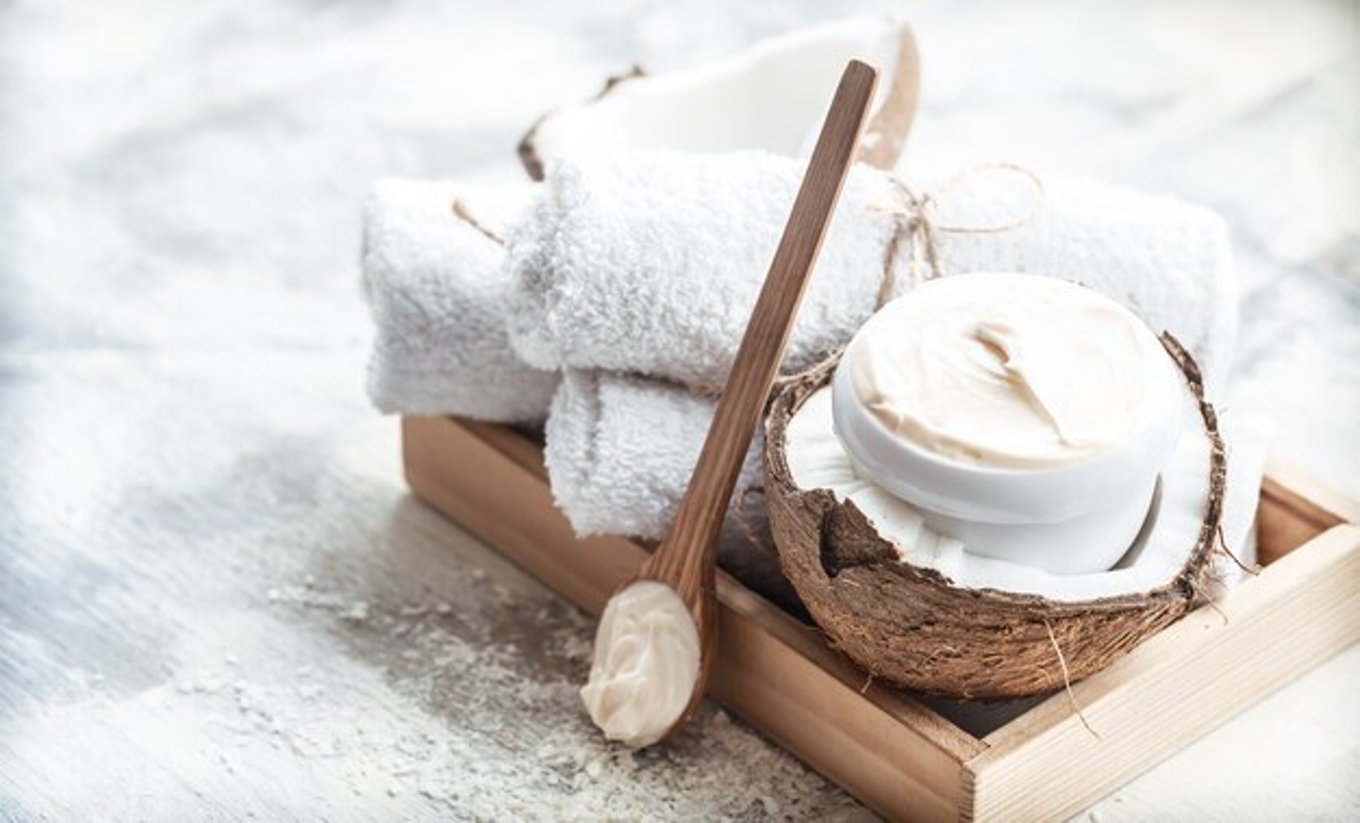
> Quick one: depth of the white terry towel at column 722, row 237, in millimetres? Tell me briefly.
Measured from the camera, the white terry towel at column 722, row 237 is 889 millimeters away.
> the coconut half shell at column 948, row 613, width
Use millimetres. Tell me briefly.
Width-wise, the coconut half shell at column 948, row 613 comes in at 106 millimeters.
> Give an estimate of the overall length of the wooden spoon. Use millimetres. Tell me briefly.
End to end, the wooden spoon spans about 187 millimeters.
> Can you estimate how wide the white cream jar at column 1011, row 418 actually is, in millimetres? Tell me briefly.
For the white cream jar at column 1011, row 418, the width is 85 millimeters.
> Quick one: depth of the wooden spoon, in millimetres? Tell me briefly.
In camera coordinates, the wooden spoon has a depth of 861 millimeters.
